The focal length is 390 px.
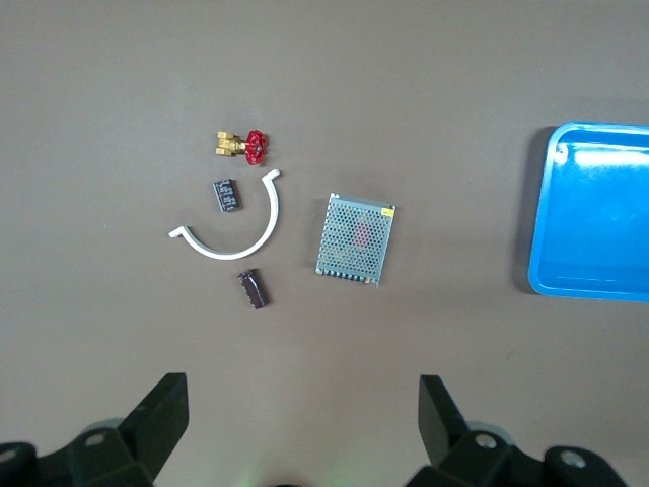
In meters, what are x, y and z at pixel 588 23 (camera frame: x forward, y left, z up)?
(0.575, -0.385, 0.330)

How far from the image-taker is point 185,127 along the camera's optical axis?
24.03 inches

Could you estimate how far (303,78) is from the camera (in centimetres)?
59.5

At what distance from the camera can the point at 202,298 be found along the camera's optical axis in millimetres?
656

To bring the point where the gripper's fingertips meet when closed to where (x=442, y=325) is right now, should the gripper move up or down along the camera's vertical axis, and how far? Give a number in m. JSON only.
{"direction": "down", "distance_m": 0.067}

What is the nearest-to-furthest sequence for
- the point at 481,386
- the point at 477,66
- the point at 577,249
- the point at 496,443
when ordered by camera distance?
the point at 496,443, the point at 477,66, the point at 577,249, the point at 481,386

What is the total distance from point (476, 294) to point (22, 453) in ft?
2.084

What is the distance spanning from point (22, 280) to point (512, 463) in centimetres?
79.0

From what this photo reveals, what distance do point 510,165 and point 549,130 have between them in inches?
3.05

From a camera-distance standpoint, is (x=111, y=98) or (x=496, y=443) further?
(x=111, y=98)

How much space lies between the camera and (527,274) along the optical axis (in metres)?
0.639

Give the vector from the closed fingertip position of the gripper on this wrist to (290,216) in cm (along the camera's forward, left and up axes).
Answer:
(46.6, 4.9, 11.2)

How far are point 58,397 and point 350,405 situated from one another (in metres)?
0.517

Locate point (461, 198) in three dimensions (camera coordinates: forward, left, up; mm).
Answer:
(621, -212, 78)

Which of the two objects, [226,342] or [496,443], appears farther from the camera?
[226,342]

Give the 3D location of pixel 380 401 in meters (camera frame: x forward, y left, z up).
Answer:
(0.680, -0.092, -0.266)

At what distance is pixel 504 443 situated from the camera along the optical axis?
0.105m

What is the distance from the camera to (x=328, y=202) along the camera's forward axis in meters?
0.626

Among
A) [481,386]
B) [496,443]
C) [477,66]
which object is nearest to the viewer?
[496,443]

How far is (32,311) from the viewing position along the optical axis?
26.16 inches

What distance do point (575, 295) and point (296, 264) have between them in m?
0.442

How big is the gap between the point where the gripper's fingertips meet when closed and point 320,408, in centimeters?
56.3

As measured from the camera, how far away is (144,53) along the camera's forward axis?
59.3cm

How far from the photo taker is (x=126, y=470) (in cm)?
8.6

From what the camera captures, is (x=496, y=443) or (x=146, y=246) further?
(x=146, y=246)

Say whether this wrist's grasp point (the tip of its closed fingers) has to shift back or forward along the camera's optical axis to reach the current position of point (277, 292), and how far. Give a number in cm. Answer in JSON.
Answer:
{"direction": "forward", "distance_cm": 48.7}

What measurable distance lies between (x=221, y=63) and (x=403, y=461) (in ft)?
2.401
